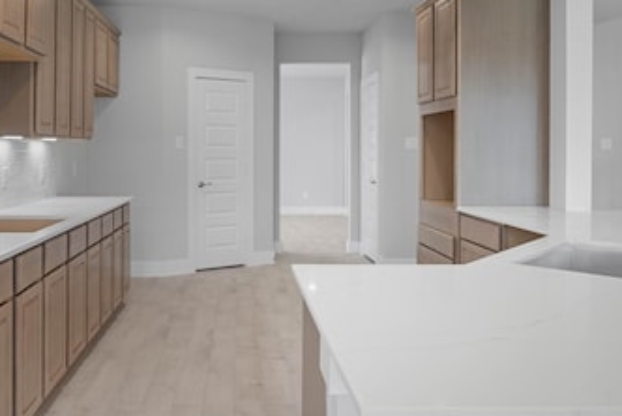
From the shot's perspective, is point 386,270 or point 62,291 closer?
point 386,270

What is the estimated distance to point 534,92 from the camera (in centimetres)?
422

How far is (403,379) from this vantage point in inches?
37.3

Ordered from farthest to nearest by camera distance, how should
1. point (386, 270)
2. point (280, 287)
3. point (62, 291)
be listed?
1. point (280, 287)
2. point (62, 291)
3. point (386, 270)

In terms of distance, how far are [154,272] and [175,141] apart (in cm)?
136

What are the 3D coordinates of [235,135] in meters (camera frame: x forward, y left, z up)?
(6.44, 0.85, 0.80)

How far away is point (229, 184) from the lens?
254 inches

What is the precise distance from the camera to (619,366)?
3.42 ft

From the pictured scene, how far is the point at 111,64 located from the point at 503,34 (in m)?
3.44

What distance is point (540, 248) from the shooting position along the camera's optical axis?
7.77ft

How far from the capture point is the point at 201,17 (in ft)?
19.9

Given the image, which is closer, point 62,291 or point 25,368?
point 25,368

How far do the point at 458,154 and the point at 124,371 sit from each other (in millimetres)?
2560

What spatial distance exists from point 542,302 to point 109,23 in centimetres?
484

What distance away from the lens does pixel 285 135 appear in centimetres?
1179

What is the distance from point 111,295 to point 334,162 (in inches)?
317

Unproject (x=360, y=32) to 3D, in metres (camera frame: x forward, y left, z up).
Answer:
(7.49, -0.60, 2.22)

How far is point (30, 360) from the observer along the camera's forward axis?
2584mm

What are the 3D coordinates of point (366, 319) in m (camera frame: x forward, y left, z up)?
(1.27, -0.11, -0.23)

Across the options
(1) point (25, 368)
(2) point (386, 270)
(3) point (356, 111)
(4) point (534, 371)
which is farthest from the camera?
(3) point (356, 111)

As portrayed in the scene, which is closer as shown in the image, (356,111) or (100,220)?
(100,220)

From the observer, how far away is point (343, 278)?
1.69 m

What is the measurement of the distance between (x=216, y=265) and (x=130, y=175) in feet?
4.40
